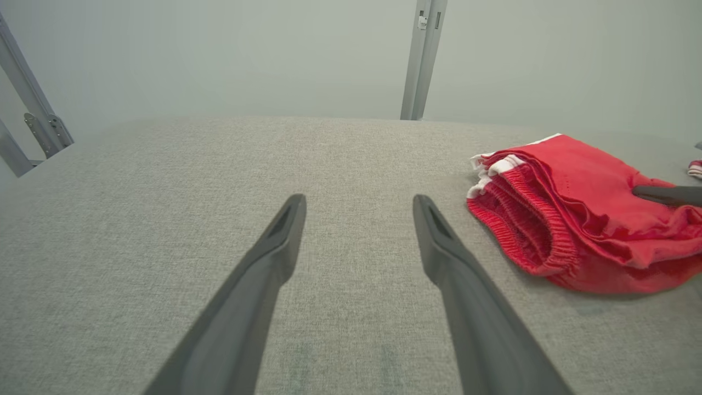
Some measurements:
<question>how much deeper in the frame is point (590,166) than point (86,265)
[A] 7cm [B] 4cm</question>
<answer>[B]</answer>
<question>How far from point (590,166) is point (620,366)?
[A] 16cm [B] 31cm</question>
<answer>[A]</answer>
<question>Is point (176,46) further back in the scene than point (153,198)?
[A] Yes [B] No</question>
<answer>[A]</answer>
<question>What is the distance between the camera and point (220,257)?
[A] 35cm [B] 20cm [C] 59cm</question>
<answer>[B]</answer>
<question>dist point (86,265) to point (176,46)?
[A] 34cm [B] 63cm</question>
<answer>[B]</answer>
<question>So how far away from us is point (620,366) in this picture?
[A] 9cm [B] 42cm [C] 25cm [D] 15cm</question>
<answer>[D]</answer>
